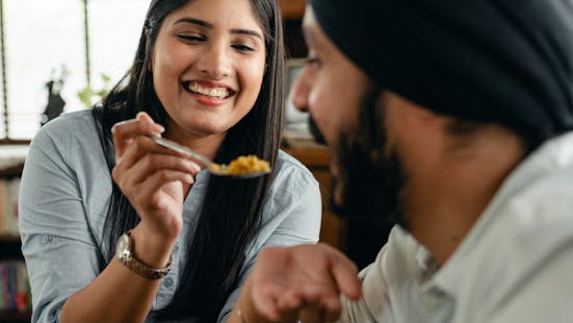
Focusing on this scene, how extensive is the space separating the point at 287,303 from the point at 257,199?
57 cm

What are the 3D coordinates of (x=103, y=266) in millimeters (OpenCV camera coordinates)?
(-378, 216, 1449)

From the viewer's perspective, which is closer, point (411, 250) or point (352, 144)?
point (352, 144)

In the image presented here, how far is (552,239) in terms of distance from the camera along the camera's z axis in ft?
2.04

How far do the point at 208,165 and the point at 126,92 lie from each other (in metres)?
0.54

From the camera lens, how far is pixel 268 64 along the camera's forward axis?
5.14ft

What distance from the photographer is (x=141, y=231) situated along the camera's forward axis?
1.18 meters

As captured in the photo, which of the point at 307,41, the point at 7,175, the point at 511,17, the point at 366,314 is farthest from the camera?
the point at 7,175

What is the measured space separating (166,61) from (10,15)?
249cm

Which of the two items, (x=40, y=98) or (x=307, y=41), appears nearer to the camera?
(x=307, y=41)

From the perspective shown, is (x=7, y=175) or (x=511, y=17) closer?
(x=511, y=17)

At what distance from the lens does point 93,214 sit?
1.44m

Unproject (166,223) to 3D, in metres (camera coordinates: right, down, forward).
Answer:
(-0.20, 0.10, 1.16)

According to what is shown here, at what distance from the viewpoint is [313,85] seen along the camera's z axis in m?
0.89

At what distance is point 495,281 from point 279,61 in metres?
0.98

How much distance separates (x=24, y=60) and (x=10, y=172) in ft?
2.49

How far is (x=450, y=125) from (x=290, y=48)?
3.10m

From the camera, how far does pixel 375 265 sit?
44.4 inches

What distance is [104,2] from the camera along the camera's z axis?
3.63 metres

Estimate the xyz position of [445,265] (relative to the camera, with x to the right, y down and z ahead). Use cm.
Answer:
(18, 12, 81)

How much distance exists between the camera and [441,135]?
76 centimetres

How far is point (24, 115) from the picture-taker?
143 inches

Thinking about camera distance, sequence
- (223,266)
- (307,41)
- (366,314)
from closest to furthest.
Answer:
(307,41) → (366,314) → (223,266)
